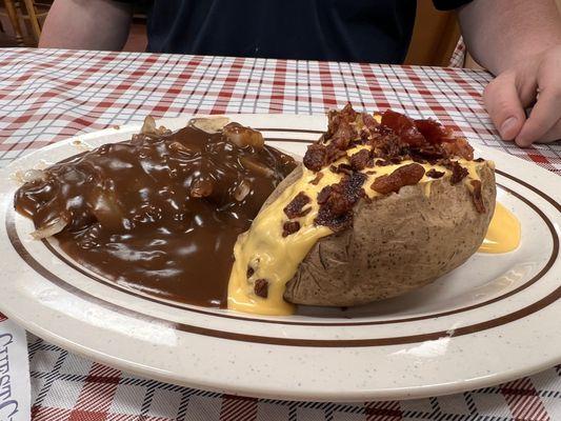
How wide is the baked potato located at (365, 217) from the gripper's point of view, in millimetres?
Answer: It's about 94 mm across.
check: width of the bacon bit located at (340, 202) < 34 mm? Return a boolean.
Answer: true
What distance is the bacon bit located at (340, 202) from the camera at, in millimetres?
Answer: Approximately 380 mm.
